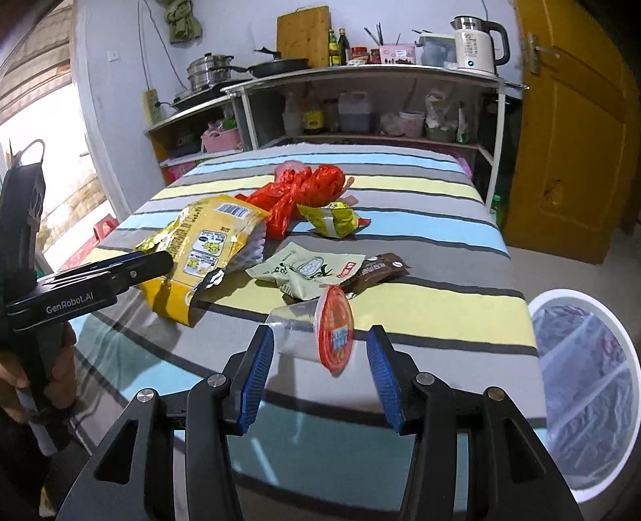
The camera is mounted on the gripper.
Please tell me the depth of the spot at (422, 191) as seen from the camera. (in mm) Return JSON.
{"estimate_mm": 285}
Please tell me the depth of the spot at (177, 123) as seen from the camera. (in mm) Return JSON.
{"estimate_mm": 1134}
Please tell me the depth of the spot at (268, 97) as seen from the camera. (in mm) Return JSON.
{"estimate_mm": 1032}
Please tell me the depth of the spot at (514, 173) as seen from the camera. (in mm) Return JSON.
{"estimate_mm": 745}
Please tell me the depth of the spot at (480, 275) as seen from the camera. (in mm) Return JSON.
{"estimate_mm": 170}
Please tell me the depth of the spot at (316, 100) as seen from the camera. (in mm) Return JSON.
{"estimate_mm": 1059}
